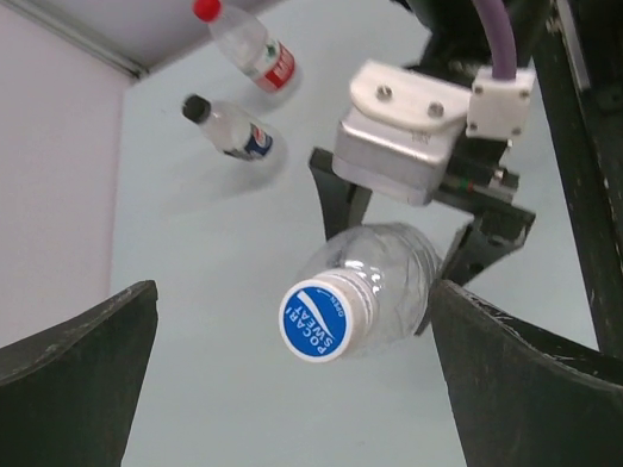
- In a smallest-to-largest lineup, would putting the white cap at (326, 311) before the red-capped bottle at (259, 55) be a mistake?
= no
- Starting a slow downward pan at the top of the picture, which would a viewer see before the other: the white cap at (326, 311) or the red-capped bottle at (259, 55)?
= the red-capped bottle
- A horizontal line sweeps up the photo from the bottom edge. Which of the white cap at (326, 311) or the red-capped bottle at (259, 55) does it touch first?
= the white cap
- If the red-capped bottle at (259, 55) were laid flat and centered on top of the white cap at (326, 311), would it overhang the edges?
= yes
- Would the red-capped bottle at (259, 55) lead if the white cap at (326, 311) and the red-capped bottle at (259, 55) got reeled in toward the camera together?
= no
